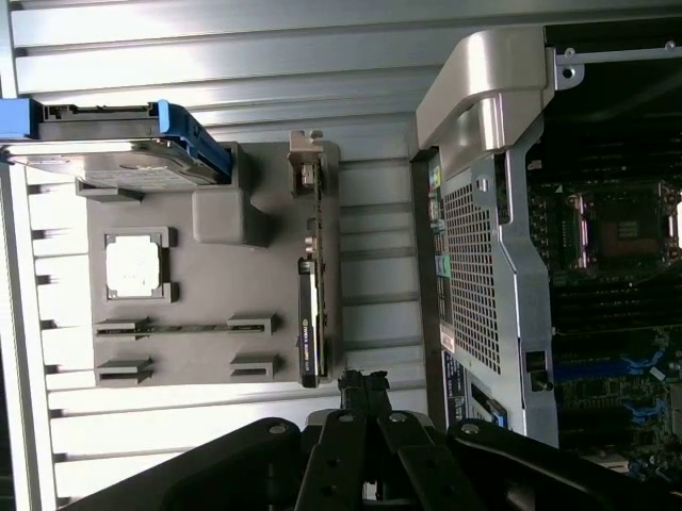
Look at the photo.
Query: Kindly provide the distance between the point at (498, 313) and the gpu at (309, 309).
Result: Close to 0.123 metres.
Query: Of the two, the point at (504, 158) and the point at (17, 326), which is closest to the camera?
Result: Looks like the point at (504, 158).
